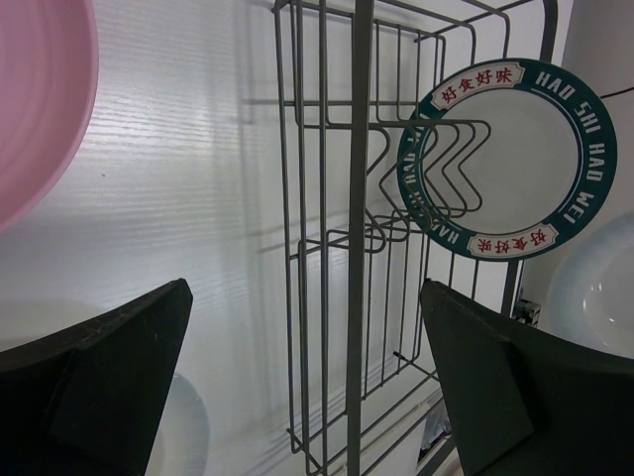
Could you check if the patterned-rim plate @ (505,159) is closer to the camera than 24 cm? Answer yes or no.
no
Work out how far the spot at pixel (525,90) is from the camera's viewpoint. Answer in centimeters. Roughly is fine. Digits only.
33
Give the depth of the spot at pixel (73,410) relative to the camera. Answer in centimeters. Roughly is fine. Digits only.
8
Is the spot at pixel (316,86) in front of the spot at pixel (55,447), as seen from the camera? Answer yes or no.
no
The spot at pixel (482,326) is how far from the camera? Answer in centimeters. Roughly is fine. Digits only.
9
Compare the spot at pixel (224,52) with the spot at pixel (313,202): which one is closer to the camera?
spot at pixel (224,52)
